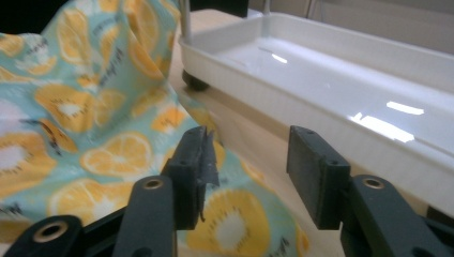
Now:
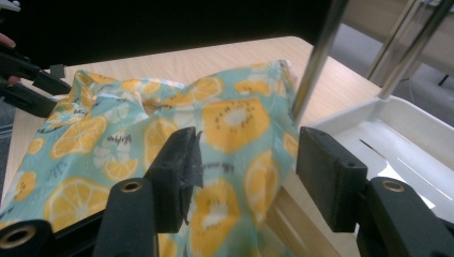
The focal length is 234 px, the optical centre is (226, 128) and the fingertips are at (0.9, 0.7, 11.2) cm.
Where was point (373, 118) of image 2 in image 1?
[265, 34]
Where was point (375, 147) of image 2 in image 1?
[274, 51]
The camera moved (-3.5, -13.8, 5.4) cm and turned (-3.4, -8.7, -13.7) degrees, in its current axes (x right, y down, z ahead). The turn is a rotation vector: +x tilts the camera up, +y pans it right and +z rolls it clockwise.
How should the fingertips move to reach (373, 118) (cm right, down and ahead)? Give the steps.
In image 1: (265, 34)
Lens distortion: small
With the camera's turn undone = (265, 34) rotated by (3.4, 8.7, 13.7) degrees = (329, 30)
Shift in y = 30 - 118 = -88 px
Pixels from centre = 30 - 128 = -98 px
Depth = (focal length * move down - pixels from centre * move ahead) / shift = (234 * (-13.8) - (-98) * 5.4) / (-88) = (-3229.2 - (-529.2)) / (-88) = -2700 / (-88) = 30.7 cm
Right of the camera = (x - centre x) * depth / focal length = (373 - 226) * 30.7 / 234 = 19.3 cm
Down from the camera = (y - centre y) * depth / focal length = (118 - 128) * 30.7 / 234 = -1.3 cm
Offset = (right, down, depth) - fingertips = (19.3, -1.3, 30.7) - (0.9, 0.7, 11.2) = (18.4, -2.0, 19.5) cm
Would the fingertips close on that exact spot? no
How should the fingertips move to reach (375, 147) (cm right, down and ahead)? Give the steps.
In image 1: (274, 51)
Lens distortion: small
With the camera's turn undone = (274, 51) rotated by (3.4, 8.7, 13.7) degrees = (334, 50)
Shift in y = 50 - 147 = -97 px
Pixels from centre = 50 - 128 = -78 px
Depth = (focal length * move down - pixels from centre * move ahead) / shift = (234 * (-13.8) - (-78) * 5.4) / (-97) = (-3229.2 - (-421.2)) / (-97) = -2808 / (-97) = 28.9 cm
Right of the camera = (x - centre x) * depth / focal length = (375 - 226) * 28.9 / 234 = 18.4 cm
Down from the camera = (y - centre y) * depth / focal length = (147 - 128) * 28.9 / 234 = 2.3 cm
Offset = (right, down, depth) - fingertips = (18.4, 2.3, 28.9) - (0.9, 0.7, 11.2) = (17.5, 1.6, 17.7) cm
Would the fingertips close on that exact spot? no
